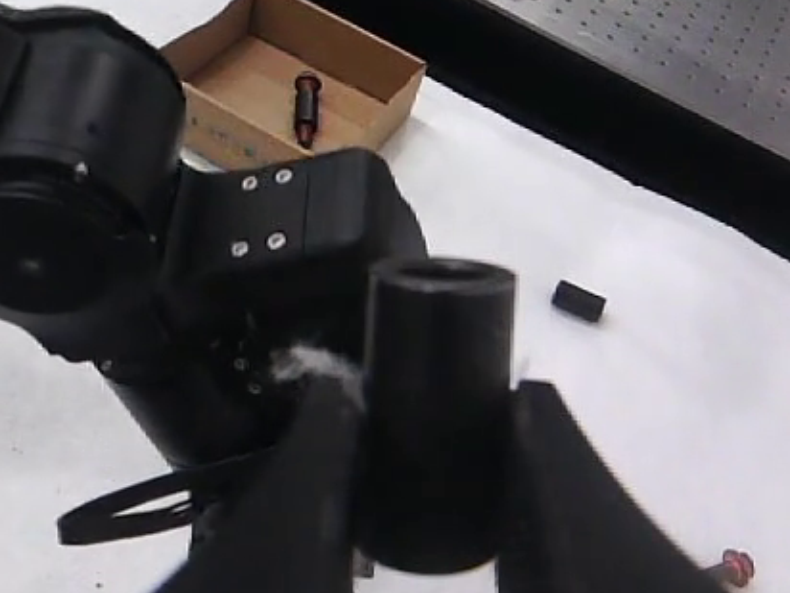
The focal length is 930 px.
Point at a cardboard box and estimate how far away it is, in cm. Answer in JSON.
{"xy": [240, 62], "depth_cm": 72.3}
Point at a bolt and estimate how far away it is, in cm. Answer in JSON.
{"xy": [735, 570], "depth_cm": 52.4}
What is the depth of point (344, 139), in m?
0.695
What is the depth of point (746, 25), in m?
0.869
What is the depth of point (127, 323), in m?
0.265
